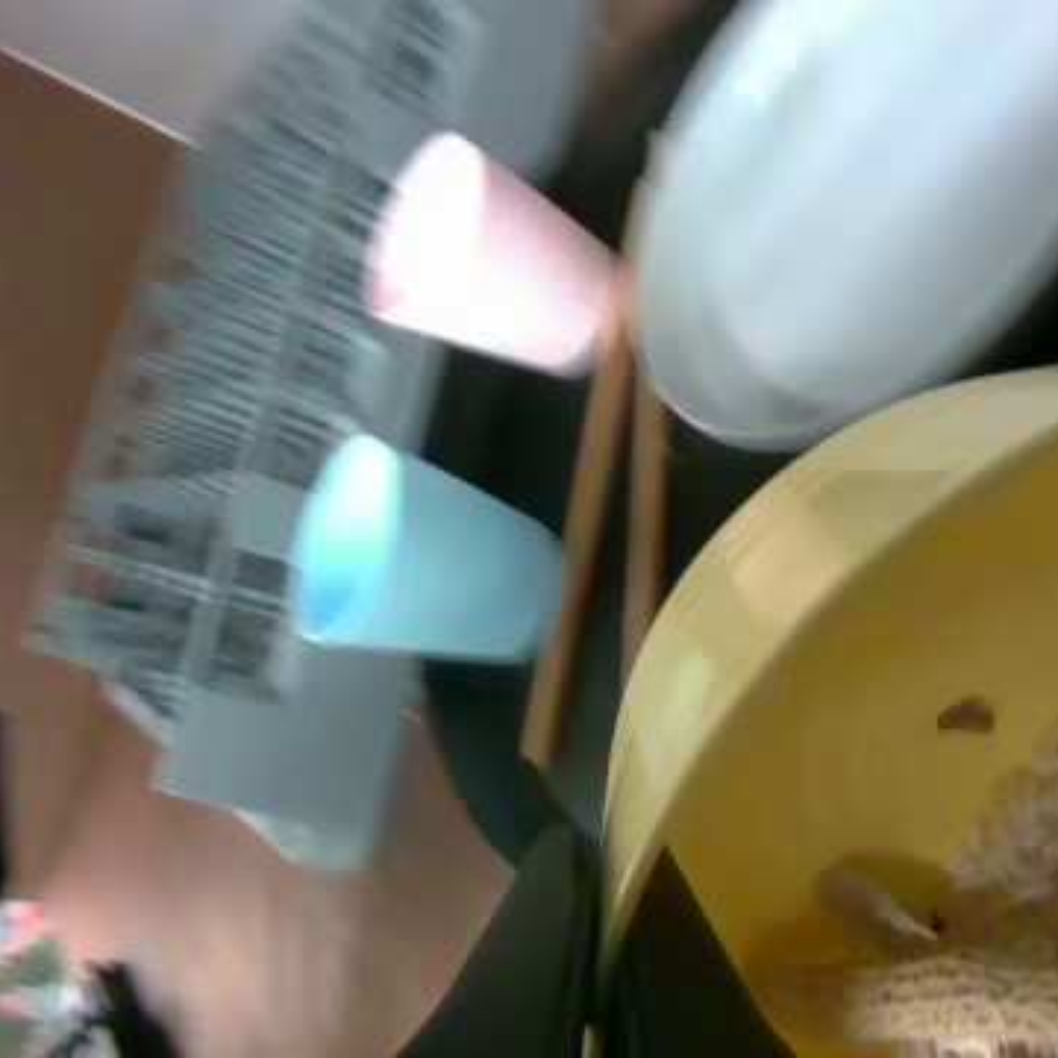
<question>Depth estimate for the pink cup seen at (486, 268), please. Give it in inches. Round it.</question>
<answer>Depth: 14 in.</answer>
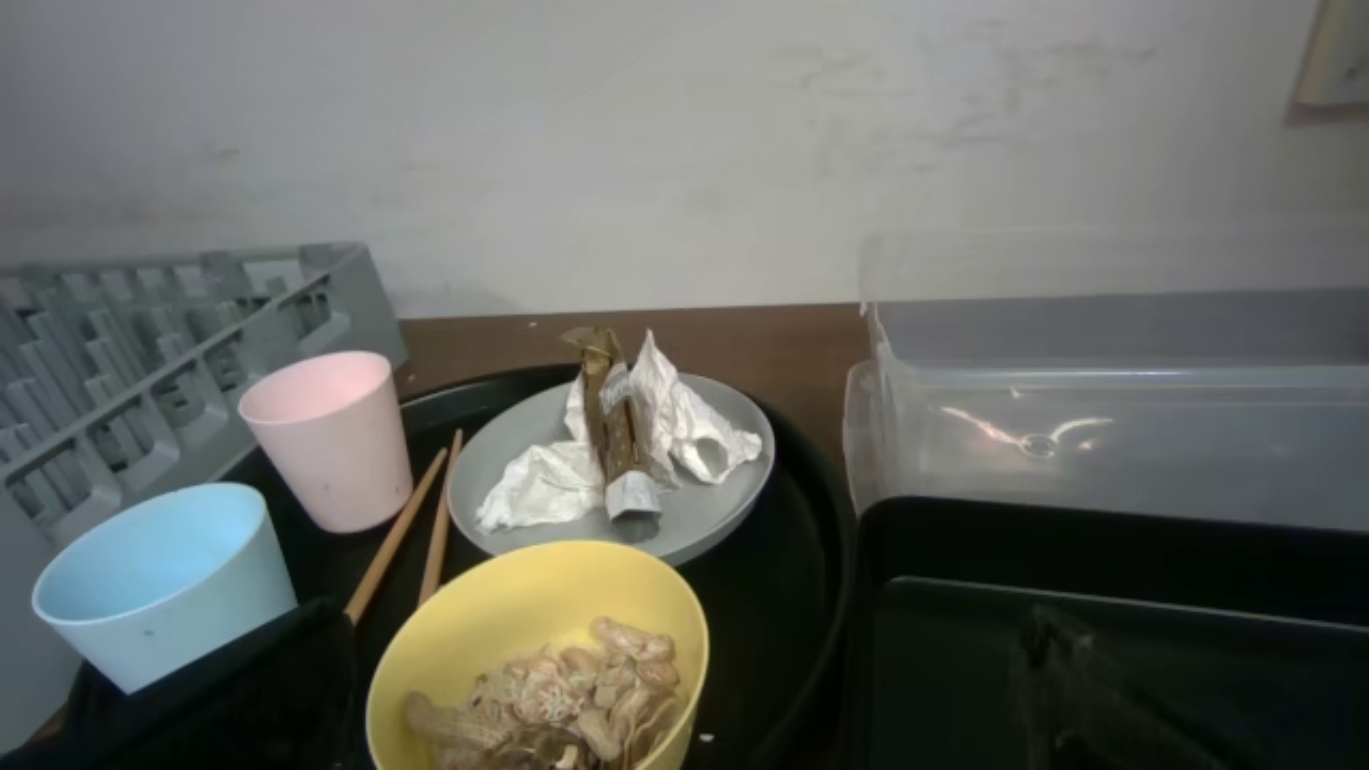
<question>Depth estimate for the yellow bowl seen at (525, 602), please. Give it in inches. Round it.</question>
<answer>Depth: 12 in.</answer>
